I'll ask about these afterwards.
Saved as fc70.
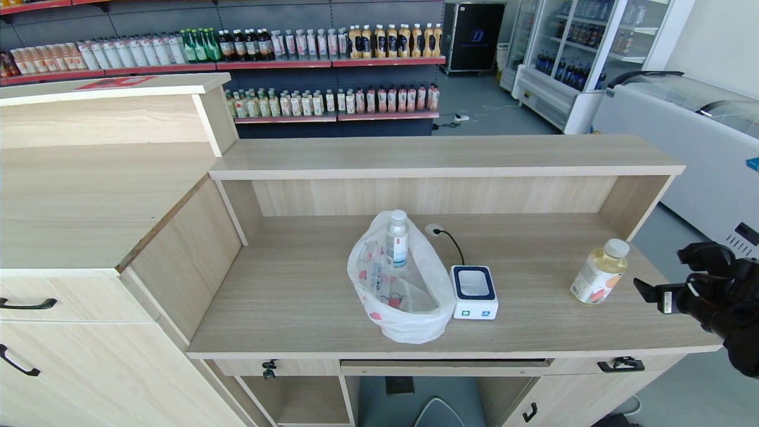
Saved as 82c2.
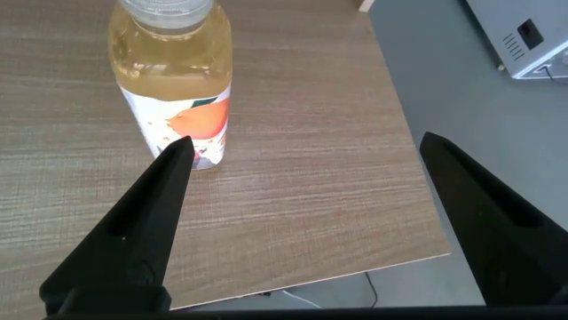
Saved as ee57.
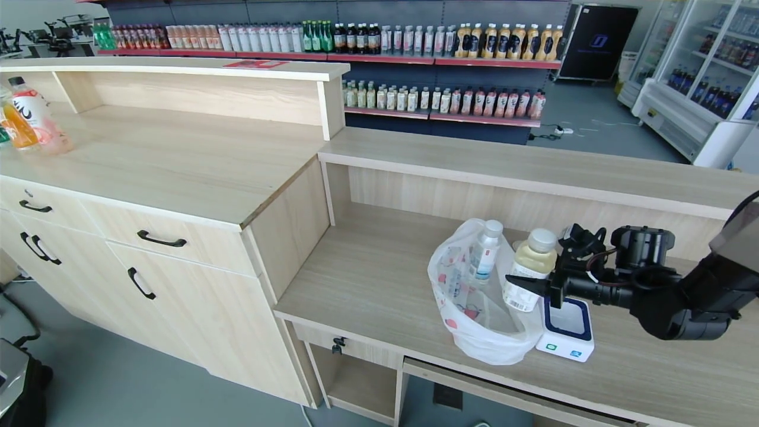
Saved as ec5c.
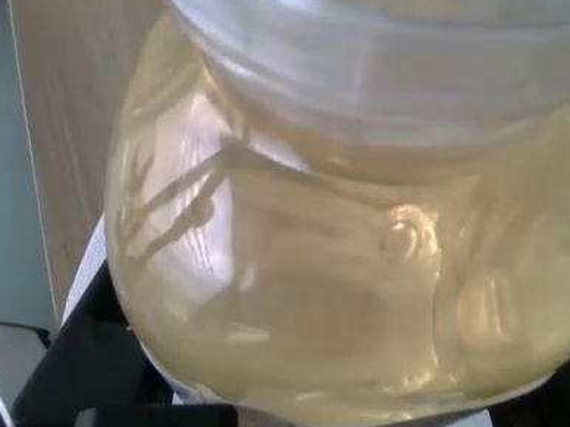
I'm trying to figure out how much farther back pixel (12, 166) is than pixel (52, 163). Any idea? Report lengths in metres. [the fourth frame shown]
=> 0.859 m.
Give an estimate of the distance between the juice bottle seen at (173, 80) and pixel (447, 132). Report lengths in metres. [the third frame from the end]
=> 1.568 m.
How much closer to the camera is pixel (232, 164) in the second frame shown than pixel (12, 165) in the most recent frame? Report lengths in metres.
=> 0.924 m.
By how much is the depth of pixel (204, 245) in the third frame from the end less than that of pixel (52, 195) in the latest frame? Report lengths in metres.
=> 0.081 m.
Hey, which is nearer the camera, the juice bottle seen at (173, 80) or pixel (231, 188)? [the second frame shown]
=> The juice bottle seen at (173, 80).
